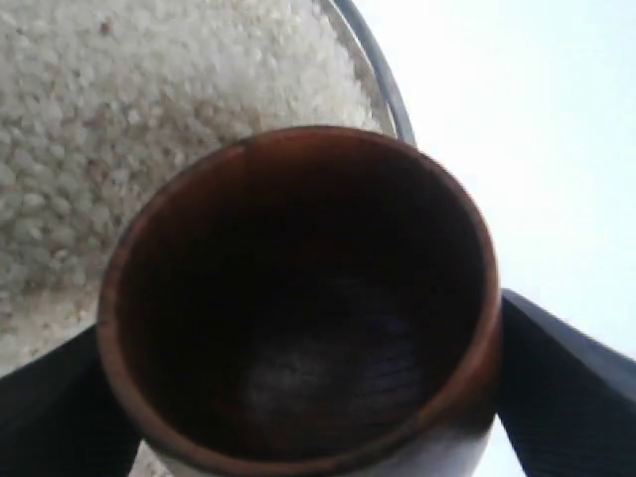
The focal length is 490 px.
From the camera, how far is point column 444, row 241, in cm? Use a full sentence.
Point column 444, row 241 appears at a camera distance of 10.6 cm.

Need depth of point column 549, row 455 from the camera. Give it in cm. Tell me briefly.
The depth of point column 549, row 455 is 9.0 cm.

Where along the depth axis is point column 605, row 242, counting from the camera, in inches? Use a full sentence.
Relative to the camera, point column 605, row 242 sits at a depth of 11.4 in.

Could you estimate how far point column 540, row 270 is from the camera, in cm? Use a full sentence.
From where the picture was taken, point column 540, row 270 is about 25.8 cm away.

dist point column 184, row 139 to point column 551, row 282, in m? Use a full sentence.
The actual distance between point column 184, row 139 and point column 551, row 282 is close to 0.211 m.

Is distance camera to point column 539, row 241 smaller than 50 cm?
Yes.

